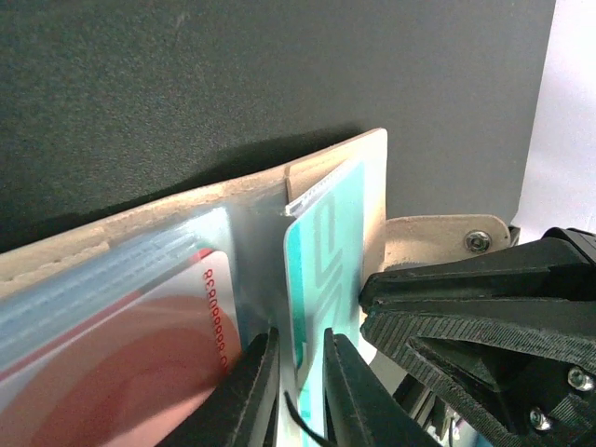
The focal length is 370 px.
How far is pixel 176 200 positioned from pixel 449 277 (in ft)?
0.328

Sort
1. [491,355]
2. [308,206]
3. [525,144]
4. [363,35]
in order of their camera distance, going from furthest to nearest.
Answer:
1. [525,144]
2. [491,355]
3. [363,35]
4. [308,206]

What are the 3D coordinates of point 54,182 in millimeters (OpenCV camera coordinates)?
(-37, -7, 55)

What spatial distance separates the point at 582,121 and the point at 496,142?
310mm

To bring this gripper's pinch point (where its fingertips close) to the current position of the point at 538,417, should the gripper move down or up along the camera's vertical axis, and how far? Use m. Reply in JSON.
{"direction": "down", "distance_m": 0.029}

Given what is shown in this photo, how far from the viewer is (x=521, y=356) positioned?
5.21 inches

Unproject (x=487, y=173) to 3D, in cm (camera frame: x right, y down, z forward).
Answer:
(15.9, -4.4, 30.6)

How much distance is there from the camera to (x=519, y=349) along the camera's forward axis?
10.8 centimetres

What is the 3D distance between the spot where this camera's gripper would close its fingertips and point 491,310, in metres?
0.061

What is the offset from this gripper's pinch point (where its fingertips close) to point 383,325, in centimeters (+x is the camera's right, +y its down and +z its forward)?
(2.8, 0.0, 2.6)

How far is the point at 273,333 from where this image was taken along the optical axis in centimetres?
9.1

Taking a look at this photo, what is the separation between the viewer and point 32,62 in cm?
5.0

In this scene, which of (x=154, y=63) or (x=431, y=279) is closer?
(x=154, y=63)

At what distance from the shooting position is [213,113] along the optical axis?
0.248 feet

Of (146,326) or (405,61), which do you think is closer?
(146,326)

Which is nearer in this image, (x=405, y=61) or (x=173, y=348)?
(x=173, y=348)

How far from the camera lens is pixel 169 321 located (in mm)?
66

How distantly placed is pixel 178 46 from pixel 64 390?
0.197 feet

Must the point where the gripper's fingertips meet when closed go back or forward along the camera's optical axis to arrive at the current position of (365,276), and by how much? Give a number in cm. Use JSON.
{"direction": "forward", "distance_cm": 4.1}

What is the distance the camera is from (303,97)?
9.7 centimetres

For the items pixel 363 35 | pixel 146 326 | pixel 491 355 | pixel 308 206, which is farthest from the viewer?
pixel 491 355

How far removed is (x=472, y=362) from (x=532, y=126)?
45.9cm

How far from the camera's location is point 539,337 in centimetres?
10.4

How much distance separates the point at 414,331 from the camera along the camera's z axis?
0.390 ft

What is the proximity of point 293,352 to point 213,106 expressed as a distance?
6.0cm

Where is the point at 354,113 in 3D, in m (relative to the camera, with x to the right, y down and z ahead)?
(0.018, -0.037, 0.119)

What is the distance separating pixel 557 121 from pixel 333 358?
1.963 feet
